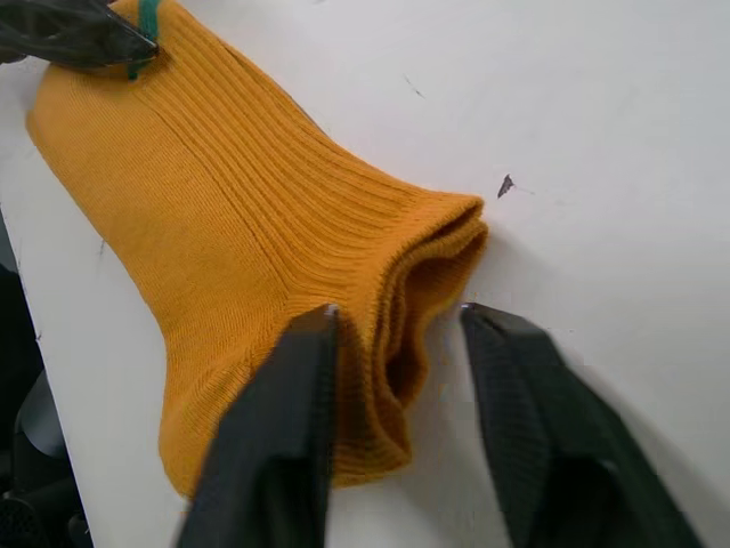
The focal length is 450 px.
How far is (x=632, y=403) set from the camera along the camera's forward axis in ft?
0.309

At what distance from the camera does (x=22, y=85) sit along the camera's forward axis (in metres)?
0.231

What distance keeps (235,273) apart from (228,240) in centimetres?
1.1

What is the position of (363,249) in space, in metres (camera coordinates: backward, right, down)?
(-0.110, 0.000, -0.006)

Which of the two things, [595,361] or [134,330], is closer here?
[595,361]

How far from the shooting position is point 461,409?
3.99 inches

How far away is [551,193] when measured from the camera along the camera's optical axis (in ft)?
0.376

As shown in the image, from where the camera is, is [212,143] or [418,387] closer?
[418,387]

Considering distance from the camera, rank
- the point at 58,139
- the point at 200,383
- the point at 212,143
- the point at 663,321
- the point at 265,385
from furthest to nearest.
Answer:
the point at 58,139
the point at 212,143
the point at 200,383
the point at 663,321
the point at 265,385

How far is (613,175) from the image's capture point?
111 mm

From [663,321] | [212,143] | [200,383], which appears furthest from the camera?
[212,143]

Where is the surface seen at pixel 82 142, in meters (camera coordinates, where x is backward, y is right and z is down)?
(-0.178, -0.114, -0.053)

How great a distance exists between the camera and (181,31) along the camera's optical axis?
0.550 ft

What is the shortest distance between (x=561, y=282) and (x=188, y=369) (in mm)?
101

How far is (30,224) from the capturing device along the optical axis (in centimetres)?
19.3

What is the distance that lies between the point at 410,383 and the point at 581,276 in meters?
0.048

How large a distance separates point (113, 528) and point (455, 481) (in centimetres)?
10.5

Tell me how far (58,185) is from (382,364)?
18.2cm

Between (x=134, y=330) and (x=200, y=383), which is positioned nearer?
(x=200, y=383)

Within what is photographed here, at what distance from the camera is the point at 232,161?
0.475ft

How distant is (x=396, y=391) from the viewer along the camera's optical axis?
10.1 cm

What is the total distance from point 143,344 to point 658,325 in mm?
149

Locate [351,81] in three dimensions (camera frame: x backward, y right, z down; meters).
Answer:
(-0.152, -0.004, -0.066)
